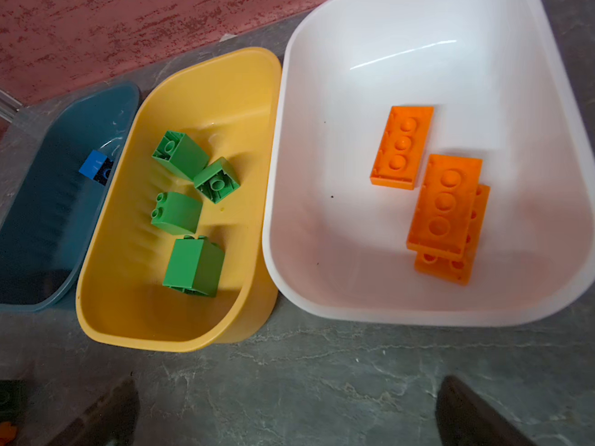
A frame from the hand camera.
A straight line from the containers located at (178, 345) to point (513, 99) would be 26 centimeters long.
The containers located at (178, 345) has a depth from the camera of 18 centimeters.
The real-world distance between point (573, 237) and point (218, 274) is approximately 23 centimeters.
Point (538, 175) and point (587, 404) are 11 centimeters apart.
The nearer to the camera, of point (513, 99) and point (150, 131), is point (513, 99).
